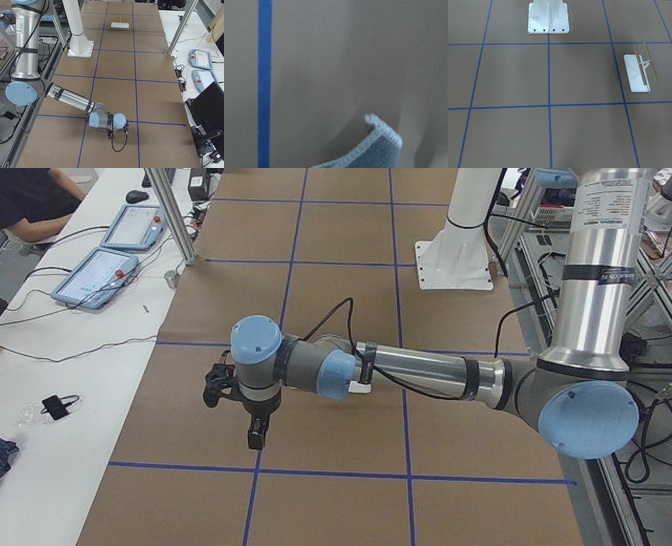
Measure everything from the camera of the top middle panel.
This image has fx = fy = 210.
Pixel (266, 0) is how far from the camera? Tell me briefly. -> 5.5 inches or so.
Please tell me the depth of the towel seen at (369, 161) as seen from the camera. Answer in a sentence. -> It's about 5.7 inches away.
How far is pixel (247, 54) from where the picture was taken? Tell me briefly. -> Looks like 6.0 inches.
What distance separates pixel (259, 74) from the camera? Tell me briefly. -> Maybe 6.1 inches.
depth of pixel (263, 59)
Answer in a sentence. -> It's about 5.9 inches away.
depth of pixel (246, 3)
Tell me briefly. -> About 5.6 inches from the camera.
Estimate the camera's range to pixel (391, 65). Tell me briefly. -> Depth: 5.5 inches.
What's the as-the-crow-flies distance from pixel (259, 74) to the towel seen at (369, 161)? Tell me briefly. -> Somewhere around 4.0 inches.
